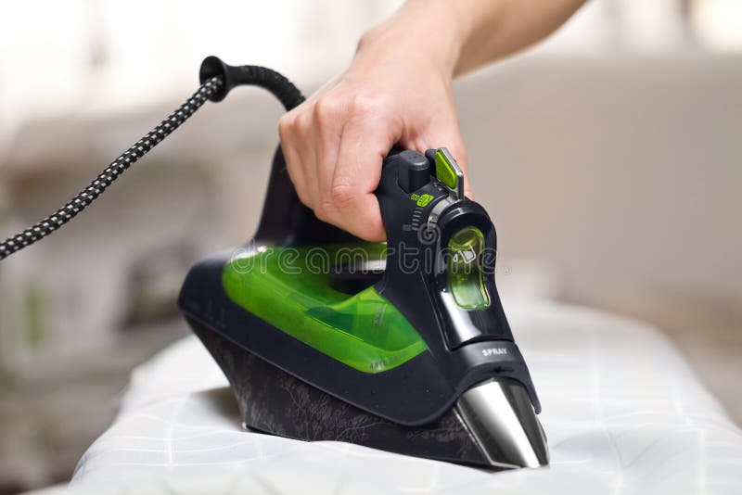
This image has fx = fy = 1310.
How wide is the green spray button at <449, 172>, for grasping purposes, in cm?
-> 1.5 cm
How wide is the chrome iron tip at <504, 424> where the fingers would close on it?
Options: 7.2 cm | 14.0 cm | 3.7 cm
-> 3.7 cm
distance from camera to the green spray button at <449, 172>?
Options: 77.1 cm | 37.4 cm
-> 77.1 cm
